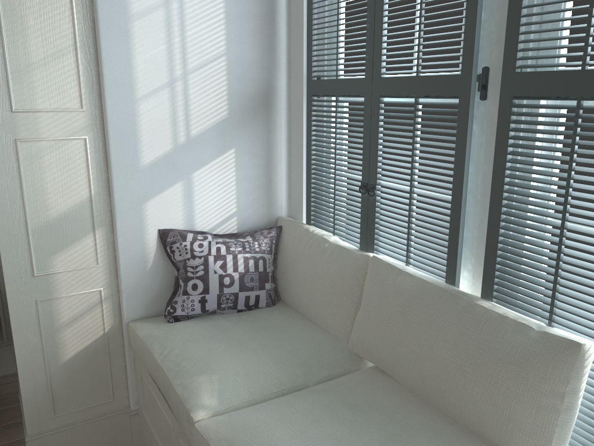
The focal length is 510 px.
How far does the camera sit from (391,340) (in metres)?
1.61

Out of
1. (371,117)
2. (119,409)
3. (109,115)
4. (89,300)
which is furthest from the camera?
(119,409)

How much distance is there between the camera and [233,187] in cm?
225

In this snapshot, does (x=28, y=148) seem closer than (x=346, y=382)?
No

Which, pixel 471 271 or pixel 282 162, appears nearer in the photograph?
pixel 471 271

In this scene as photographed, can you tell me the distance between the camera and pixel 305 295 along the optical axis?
206 centimetres

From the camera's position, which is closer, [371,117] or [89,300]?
[371,117]

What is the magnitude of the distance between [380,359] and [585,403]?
1.98ft

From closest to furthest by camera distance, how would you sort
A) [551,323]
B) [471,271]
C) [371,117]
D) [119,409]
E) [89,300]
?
[551,323] < [471,271] < [371,117] < [89,300] < [119,409]

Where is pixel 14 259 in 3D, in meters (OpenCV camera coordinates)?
(-1.04, 0.13, 1.90)

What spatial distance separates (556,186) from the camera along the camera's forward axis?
136 centimetres

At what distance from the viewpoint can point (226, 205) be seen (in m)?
2.25

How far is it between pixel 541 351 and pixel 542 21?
2.58 ft

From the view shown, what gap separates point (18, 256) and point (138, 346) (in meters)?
0.55

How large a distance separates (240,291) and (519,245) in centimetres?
113

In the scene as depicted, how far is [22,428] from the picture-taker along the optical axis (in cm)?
241

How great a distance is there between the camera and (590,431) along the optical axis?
1.24 metres

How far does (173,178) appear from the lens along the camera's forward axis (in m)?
2.10

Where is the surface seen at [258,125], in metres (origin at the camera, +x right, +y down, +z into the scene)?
(-0.17, -0.43, 2.25)

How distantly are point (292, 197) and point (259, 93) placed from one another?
1.62ft

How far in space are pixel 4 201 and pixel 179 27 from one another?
913mm

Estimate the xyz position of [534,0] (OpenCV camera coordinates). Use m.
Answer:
(0.60, -0.56, 1.29)

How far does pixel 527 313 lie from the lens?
4.50ft
